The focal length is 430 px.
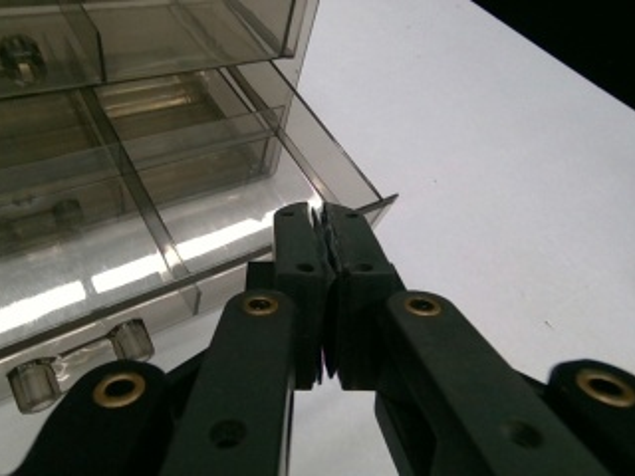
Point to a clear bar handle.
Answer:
[74, 363]

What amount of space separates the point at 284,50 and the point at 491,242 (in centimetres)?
15.3

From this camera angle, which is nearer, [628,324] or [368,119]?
[628,324]

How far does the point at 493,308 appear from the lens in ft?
0.715

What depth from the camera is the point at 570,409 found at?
6.0 centimetres

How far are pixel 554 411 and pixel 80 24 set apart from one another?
0.487 feet

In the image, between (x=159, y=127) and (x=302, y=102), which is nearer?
(x=302, y=102)

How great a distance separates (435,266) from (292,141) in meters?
0.098

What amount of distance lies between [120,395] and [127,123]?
199mm

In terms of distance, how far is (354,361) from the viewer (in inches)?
3.40

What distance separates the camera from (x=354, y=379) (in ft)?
0.286

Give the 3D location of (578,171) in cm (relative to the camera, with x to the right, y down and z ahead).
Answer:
(18.4, -4.7, 31.7)

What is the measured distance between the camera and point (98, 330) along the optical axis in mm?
108

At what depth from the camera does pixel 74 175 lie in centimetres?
14.8

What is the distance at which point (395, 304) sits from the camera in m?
0.076

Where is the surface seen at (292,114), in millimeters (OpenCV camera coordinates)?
(-11, -53, 183)

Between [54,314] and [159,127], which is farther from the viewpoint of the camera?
[159,127]

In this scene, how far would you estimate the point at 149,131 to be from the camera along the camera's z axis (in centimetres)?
22.5
